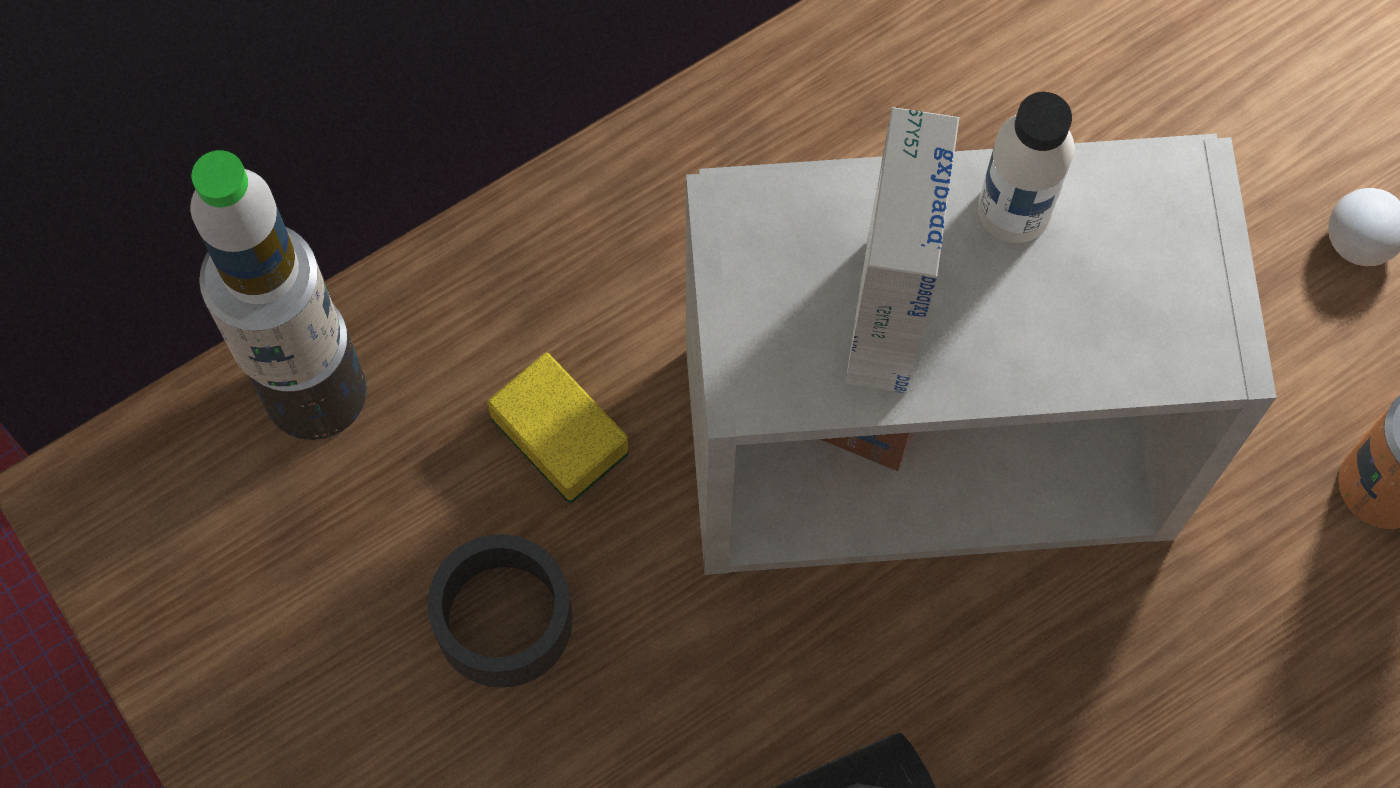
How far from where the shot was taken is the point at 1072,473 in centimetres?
160.7

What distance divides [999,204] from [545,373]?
0.411m

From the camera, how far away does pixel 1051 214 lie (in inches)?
53.05

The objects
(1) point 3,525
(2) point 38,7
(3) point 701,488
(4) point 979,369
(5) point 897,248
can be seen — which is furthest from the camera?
(1) point 3,525

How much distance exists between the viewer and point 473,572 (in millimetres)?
1587

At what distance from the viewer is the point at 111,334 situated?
2.208 metres

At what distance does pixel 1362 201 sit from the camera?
1.639 metres

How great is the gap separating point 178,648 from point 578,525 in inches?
11.36

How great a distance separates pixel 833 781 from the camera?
4.477 ft

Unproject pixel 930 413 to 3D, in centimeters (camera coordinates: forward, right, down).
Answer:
(132.6, 13.4, 1.1)

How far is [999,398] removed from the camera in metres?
1.329

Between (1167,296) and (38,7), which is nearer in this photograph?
(1167,296)

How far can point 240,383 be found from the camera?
1.644 meters

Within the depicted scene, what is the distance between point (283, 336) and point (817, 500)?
0.395m

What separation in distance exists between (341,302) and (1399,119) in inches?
31.60

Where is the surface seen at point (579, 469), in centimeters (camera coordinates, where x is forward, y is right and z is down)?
(158.4, -8.4, 5.2)

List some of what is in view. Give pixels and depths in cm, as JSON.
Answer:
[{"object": "bottle", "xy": [1027, 169], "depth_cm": 127.7}, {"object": "box", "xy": [902, 248], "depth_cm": 117.0}]

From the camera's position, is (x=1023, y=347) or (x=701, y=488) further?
(x=701, y=488)
